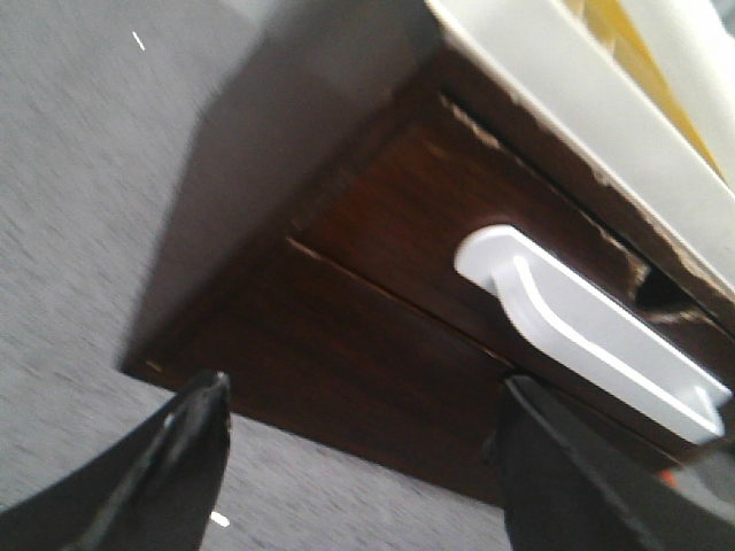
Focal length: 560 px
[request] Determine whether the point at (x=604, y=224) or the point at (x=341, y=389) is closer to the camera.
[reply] point at (x=604, y=224)
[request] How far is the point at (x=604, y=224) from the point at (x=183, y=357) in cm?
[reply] 19.2
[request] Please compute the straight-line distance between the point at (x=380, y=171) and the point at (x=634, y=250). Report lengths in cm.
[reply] 12.0
